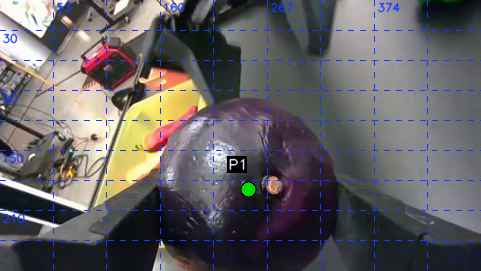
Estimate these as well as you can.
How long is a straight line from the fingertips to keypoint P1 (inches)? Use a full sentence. The gap between the jaw tips and keypoint P1 is about 1.1 inches.
